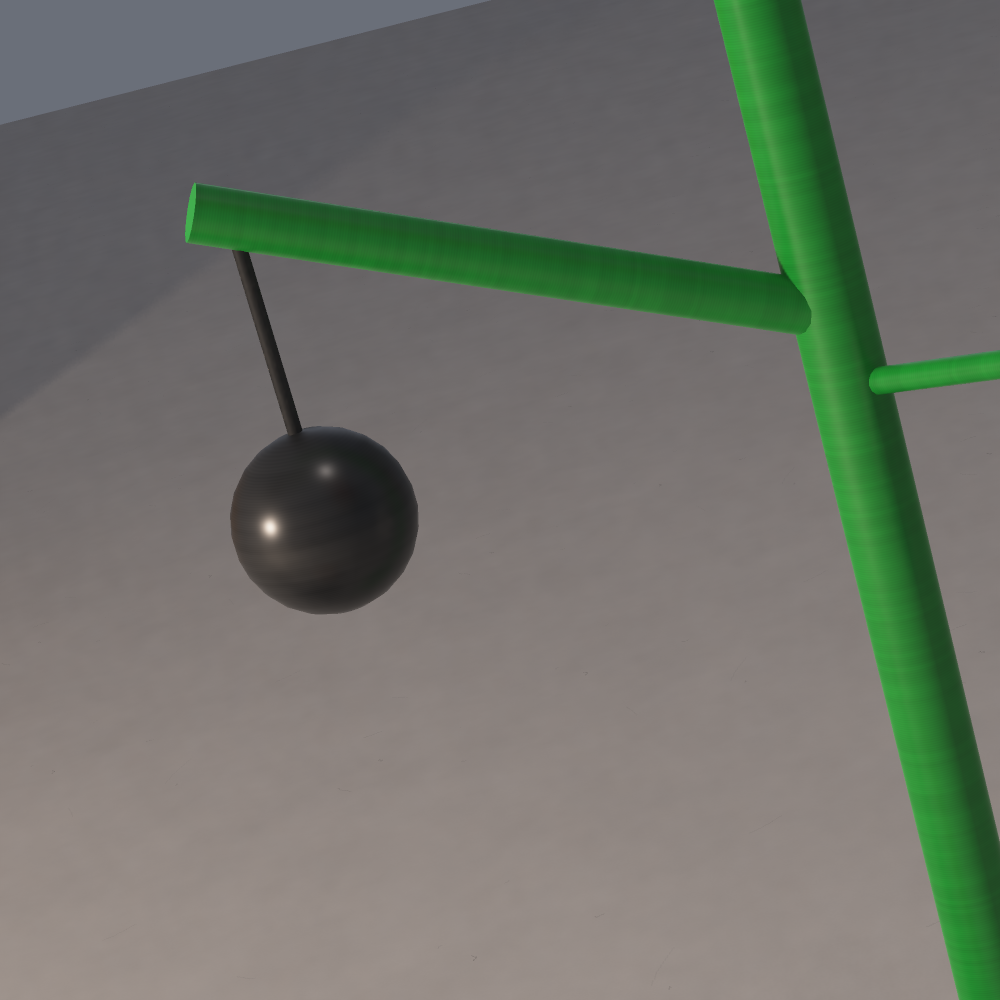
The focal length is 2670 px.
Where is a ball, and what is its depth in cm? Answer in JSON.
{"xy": [324, 520], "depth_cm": 58.7}
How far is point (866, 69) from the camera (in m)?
3.004
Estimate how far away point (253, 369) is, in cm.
235.7
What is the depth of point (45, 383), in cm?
255.0
